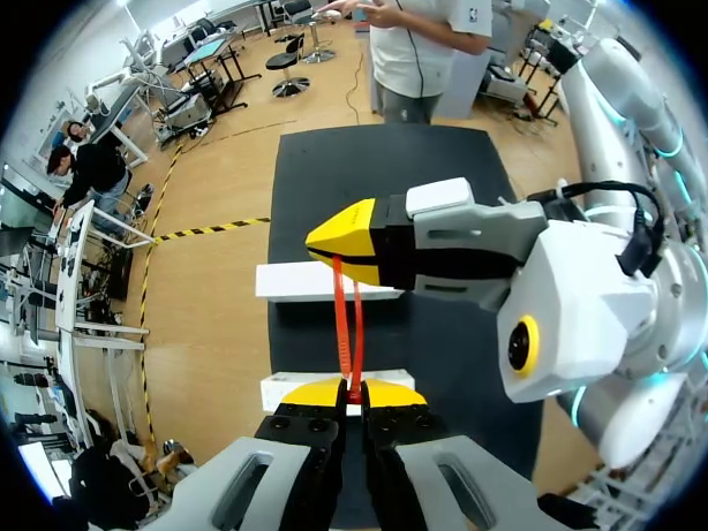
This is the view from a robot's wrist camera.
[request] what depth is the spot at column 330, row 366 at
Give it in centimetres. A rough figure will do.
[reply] Around 50 cm.
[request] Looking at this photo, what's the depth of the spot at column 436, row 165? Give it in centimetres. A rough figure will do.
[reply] The spot at column 436, row 165 sits about 62 cm away.
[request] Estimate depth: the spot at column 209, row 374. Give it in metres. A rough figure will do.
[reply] Estimated at 1.23 m.
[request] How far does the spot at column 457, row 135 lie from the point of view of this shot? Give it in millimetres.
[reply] Approximately 652 mm.
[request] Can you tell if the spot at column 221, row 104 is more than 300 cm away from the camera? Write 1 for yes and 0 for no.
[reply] 0
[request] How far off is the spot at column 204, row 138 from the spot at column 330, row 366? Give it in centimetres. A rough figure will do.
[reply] About 233 cm, straight-line.
